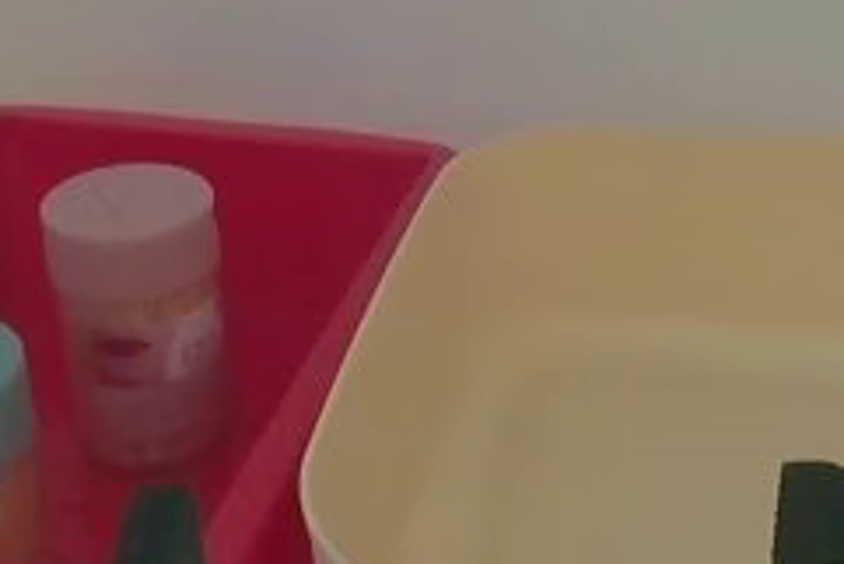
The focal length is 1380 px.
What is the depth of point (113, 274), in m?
0.38
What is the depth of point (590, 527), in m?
0.40
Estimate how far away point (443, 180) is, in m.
0.41
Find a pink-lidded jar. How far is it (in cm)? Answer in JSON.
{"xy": [131, 236], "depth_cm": 38.0}
